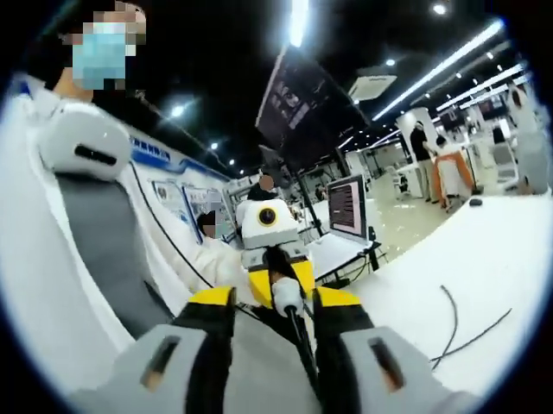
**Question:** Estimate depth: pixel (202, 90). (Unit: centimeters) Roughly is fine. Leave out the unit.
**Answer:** 219

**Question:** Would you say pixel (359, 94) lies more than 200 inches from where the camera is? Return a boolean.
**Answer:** false

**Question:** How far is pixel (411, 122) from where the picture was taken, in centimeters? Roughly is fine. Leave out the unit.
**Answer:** 425

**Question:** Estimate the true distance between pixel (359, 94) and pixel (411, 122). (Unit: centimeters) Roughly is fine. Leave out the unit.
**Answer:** 342

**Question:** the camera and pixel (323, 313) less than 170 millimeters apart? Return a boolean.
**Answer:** true

